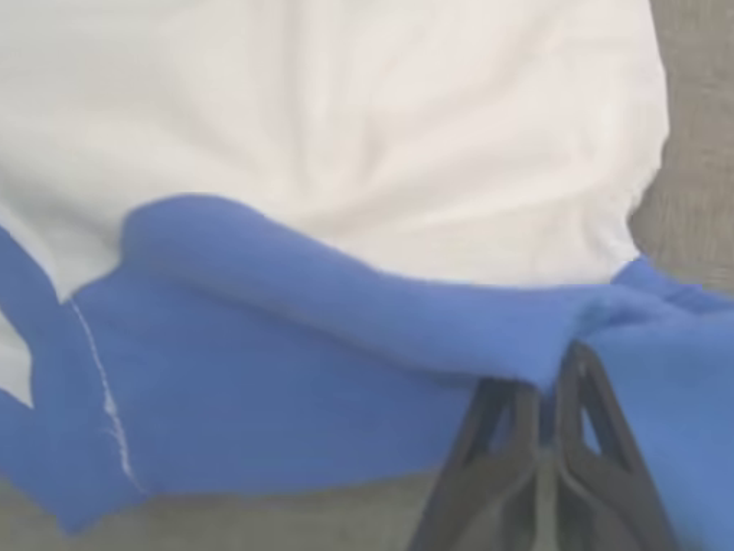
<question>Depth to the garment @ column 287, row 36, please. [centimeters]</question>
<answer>23.2</answer>
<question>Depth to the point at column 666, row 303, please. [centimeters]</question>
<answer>15.3</answer>
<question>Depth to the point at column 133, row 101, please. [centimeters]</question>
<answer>23.2</answer>
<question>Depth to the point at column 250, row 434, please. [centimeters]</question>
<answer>16.9</answer>
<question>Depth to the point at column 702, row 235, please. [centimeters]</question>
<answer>18.7</answer>
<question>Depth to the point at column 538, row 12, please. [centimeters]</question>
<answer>22.1</answer>
